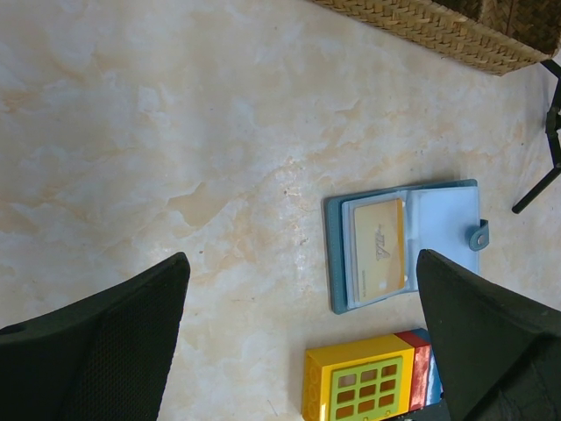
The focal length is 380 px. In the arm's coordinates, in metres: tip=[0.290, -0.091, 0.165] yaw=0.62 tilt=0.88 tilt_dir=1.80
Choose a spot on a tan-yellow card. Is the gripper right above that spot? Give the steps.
Tan-yellow card: pixel (377, 218)
Going straight down, the gripper lands at: (220, 221)
Gap right in the image ≈ 0.134 m
Gap up in the image ≈ -0.003 m
Image right, in the arm's axes = (cos(yaw), sin(yaw)) = (cos(0.62), sin(0.62)) = (0.814, 0.581)
Image up, in the arm's axes = (-sin(yaw), cos(yaw)) = (-0.581, 0.814)
Move = gap right × image right + gap up × image up = 0.134 × (0.814, 0.581) + (-0.003) × (-0.581, 0.814) = (0.111, 0.075) m
New position = tip + move = (0.290, -0.091) + (0.111, 0.075) = (0.401, -0.016) m
Distance to move = √(0.111² + 0.075²) = 0.134 m
Lined up (within 0.02 m)? 0.134 ≥ 0.02, so no
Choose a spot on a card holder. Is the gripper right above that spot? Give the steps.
Card holder: pixel (415, 217)
Going straight down, the gripper lands at: (220, 221)
Gap right in the image ≈ 0.179 m
Gap up in the image ≈ -0.002 m
Image right, in the arm's axes = (cos(yaw), sin(yaw)) = (cos(0.62), sin(0.62)) = (0.814, 0.581)
Image up, in the arm's axes = (-sin(yaw), cos(yaw)) = (-0.581, 0.814)
Move = gap right × image right + gap up × image up = 0.179 × (0.814, 0.581) + (-0.002) × (-0.581, 0.814) = (0.147, 0.102) m
New position = tip + move = (0.290, -0.091) + (0.147, 0.102) = (0.437, 0.011) m
Distance to move = √(0.147² + 0.102²) = 0.179 m
Lined up (within 0.02 m)? 0.179 ≥ 0.02, so no
